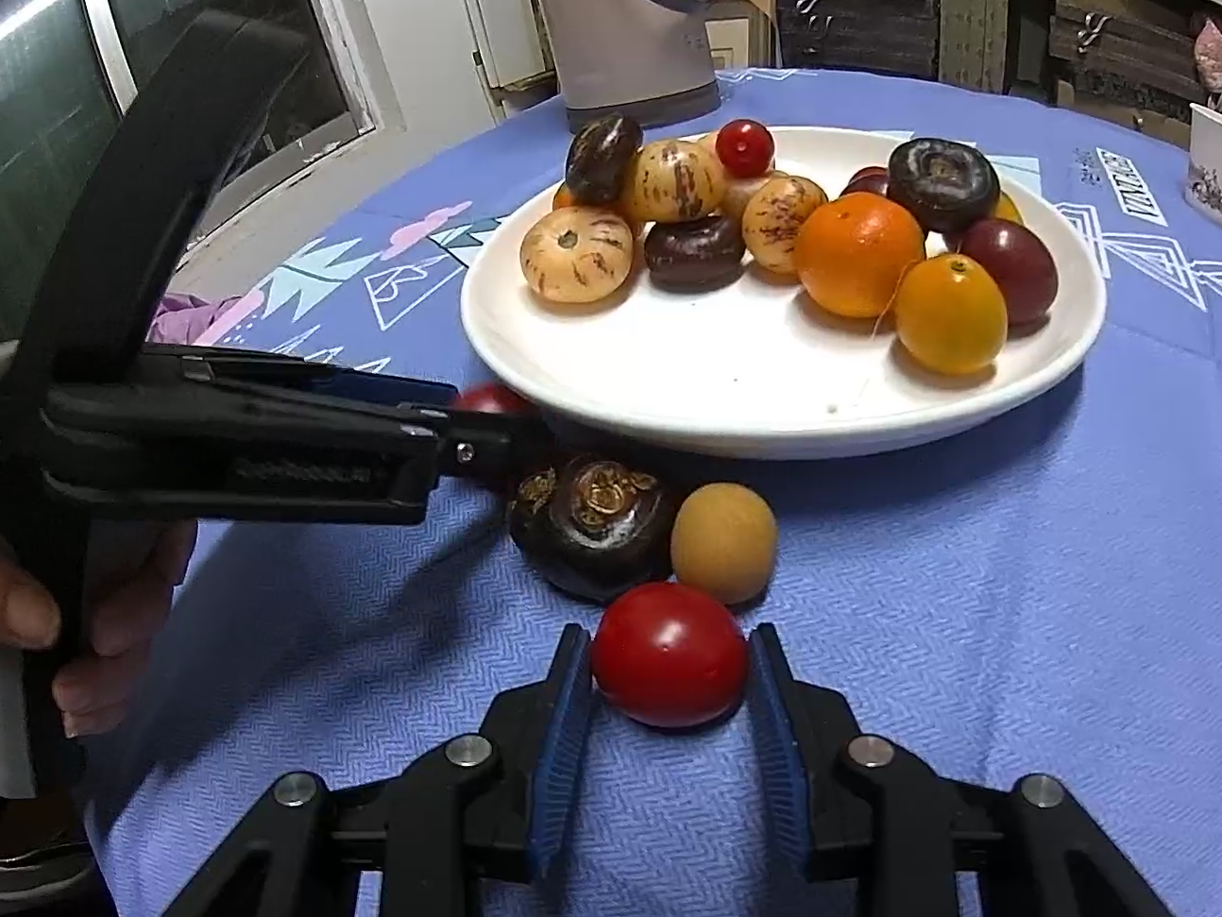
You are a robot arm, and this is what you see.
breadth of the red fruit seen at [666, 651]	3.2 cm
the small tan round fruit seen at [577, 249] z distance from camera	21.1 cm
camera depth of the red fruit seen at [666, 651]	10.8 cm
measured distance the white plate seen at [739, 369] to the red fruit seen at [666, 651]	11.3 cm
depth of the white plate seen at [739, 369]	19.1 cm
